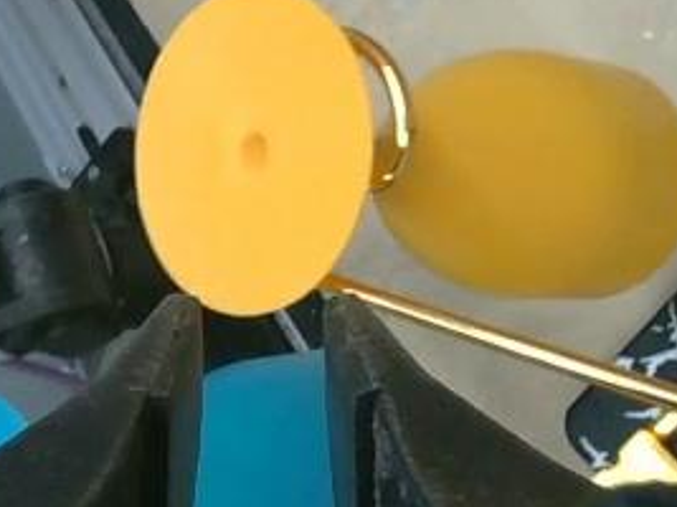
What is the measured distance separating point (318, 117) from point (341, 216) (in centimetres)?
2.2

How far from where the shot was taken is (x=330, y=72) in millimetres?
207

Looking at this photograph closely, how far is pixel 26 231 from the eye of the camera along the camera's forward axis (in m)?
0.500

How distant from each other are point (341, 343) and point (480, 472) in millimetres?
44

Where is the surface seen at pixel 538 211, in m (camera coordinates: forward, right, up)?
(0.276, 0.054, 0.012)

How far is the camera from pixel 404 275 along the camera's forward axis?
532 mm

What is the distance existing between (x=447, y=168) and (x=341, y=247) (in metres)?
0.070

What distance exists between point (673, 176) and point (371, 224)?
245mm

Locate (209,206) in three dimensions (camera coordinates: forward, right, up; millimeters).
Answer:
(233, -31, 11)

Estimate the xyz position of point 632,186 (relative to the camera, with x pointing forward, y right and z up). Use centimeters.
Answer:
(29.8, 8.6, 2.0)

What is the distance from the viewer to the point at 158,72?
0.797 feet

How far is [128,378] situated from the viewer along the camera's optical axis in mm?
107

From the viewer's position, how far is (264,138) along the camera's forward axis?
0.222 m

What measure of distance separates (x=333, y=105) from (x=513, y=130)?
8.3 centimetres

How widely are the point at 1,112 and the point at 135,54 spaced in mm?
144

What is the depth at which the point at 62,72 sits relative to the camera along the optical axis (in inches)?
26.91

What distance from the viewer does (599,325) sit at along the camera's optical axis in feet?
1.551

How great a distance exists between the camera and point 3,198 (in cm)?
51.0
